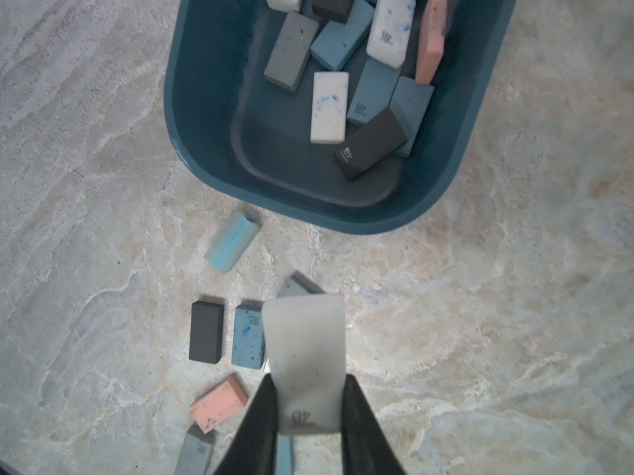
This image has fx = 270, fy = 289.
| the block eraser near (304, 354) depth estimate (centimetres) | 8.3 |
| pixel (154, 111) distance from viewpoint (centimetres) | 22.0 |
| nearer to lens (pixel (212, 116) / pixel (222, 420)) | pixel (212, 116) |
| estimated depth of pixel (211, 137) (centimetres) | 18.1 |
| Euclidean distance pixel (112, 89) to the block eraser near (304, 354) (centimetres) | 26.8 |
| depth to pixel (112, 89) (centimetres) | 22.3 |
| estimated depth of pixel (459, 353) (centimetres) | 20.1 |
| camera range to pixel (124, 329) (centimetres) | 23.5 |
